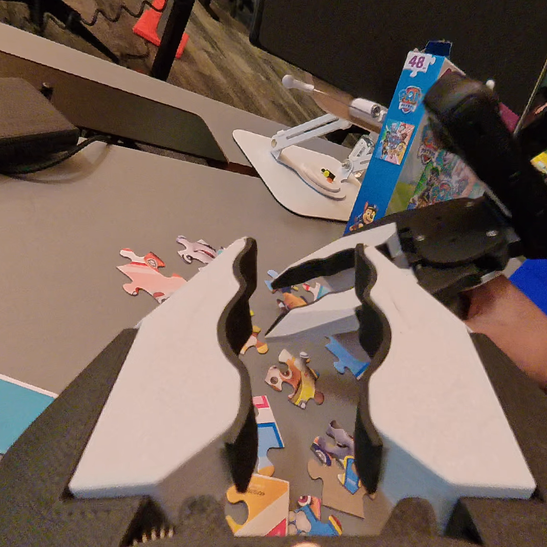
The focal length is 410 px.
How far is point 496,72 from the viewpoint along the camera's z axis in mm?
489

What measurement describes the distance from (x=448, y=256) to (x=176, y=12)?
1978 mm

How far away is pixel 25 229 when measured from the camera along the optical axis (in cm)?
27.6

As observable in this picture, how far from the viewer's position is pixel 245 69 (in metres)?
3.380

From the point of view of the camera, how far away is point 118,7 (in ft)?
9.294

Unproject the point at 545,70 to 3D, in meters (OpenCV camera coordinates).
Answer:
(0.384, -0.283, 0.551)

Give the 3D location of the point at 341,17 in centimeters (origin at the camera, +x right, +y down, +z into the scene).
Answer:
(6.0, -21.1, 34.5)

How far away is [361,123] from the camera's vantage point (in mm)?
408

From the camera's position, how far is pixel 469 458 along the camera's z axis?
0.207 ft

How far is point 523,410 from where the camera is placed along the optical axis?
0.230ft

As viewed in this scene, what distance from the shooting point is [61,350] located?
23.0 centimetres

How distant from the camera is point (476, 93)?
188 mm

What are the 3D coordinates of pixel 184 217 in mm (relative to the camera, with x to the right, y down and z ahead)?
(-73, -47, 367)
